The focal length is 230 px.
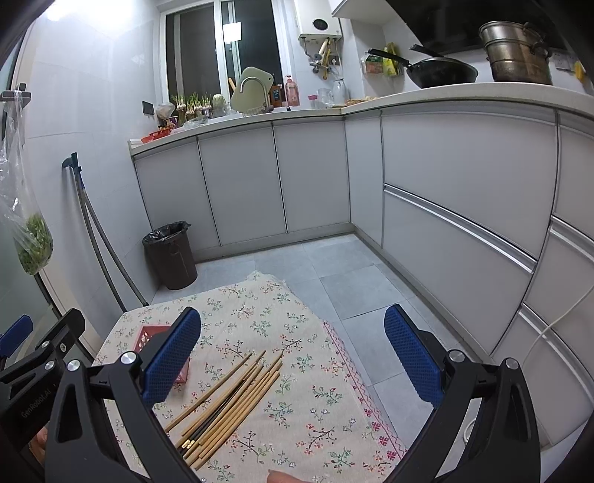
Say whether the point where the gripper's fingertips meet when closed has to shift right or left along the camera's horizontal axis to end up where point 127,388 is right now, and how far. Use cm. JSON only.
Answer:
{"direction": "left", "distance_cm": 5.3}

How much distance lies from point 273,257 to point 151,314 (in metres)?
0.834

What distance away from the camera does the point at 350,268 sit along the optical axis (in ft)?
3.633

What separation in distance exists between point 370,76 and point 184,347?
175.6cm

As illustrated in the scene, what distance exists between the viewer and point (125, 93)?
817mm

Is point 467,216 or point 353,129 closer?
point 467,216

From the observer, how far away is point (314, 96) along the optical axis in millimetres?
1456

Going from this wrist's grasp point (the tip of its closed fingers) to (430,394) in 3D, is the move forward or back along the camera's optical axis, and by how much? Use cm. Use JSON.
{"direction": "back", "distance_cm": 6.9}

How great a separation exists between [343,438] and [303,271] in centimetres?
91.9

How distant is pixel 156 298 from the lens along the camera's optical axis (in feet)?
3.411

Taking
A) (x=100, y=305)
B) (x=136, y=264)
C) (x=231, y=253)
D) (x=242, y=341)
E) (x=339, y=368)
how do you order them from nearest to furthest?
(x=339, y=368), (x=242, y=341), (x=100, y=305), (x=136, y=264), (x=231, y=253)

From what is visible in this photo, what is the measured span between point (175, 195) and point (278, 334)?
103.3 centimetres

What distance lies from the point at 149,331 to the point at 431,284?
2.845ft

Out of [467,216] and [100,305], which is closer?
[467,216]

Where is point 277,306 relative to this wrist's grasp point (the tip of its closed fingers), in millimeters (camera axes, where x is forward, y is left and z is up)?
(400, 37, -108)

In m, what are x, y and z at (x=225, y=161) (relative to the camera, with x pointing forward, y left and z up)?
(1.112, 0.358, 0.443)

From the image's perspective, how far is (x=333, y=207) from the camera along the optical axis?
1.345 metres

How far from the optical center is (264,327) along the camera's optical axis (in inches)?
18.25

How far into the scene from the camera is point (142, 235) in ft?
3.414

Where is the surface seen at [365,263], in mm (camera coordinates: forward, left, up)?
(1126, -372, -95)

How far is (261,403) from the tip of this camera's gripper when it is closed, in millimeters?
297

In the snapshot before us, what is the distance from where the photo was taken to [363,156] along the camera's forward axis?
1.041 m

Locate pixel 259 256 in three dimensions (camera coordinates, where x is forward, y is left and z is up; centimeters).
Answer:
(133.1, 19.5, -6.6)

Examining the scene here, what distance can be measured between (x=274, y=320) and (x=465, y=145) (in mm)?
658

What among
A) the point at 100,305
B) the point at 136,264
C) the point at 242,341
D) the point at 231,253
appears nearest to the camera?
the point at 242,341

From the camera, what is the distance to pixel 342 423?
0.850ft
